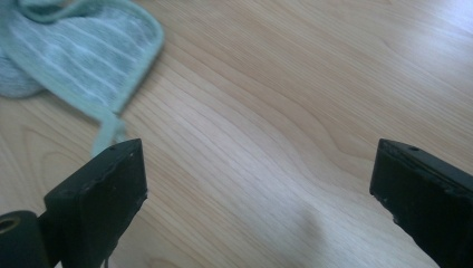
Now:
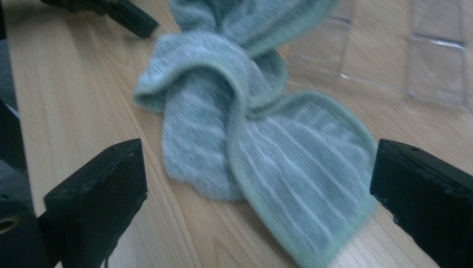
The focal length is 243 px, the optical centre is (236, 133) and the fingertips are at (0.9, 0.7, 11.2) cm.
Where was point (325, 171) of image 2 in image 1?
[109, 46]
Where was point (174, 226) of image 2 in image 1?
out of view
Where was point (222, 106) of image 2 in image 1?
out of view
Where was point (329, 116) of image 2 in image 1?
[122, 13]
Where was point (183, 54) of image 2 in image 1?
out of view
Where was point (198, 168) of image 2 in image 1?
out of view
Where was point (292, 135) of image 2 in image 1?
[80, 27]
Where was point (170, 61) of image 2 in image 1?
out of view
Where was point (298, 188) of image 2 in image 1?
[87, 63]
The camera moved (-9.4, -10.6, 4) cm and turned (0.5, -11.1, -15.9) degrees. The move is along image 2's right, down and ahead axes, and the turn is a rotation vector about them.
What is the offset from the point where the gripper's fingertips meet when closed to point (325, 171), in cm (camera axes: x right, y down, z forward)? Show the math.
Same point in image 1: (109, 46)
Lens distortion: small
Corrected for the turn = (109, 46) rotated by (-0.5, 11.1, 15.9) degrees = (189, 31)
Shift in y = 31 − 171 = -140 px
Pixels from centre = 31 − 133 = -102 px
Depth = (focal length × move down − pixels from centre × move ahead) / shift = (243 × (-10.6) − (-102) × 4) / (-140) = (-2575.8 − (-408)) / (-140) = -2167.8 / (-140) = 15.5 cm
Right of the camera = (x − centre x) × depth / focal length = (325 − 236) × 15.5 / 243 = 5.7 cm
Down from the camera = (y − centre y) × depth / focal length = (171 − 133) × 15.5 / 243 = 2.4 cm
Offset = (right, down, depth) − fingertips = (5.7, 2.4, 15.5) − (0.9, 0.7, 11.2) = (4.8, 1.7, 4.3) cm
Is that point where the fingertips would close? no
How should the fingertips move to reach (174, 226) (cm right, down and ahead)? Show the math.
Same point in image 1: out of view, so can't triangulate
Depth ≈ 15.6 cm
Right of the camera = (x − centre x) × depth / focal length = (174 − 236) × 15.6 / 243 = -4.0 cm
Down from the camera = (y − centre y) × depth / focal length = (226 − 133) × 15.6 / 243 = 6.0 cm
Offset = (right, down, depth) − fingertips = (-4.0, 6.0, 15.6) − (0.9, 0.7, 11.2) = (-4.9, 5.3, 4.4) cm
Is that point where the fingertips would close? no
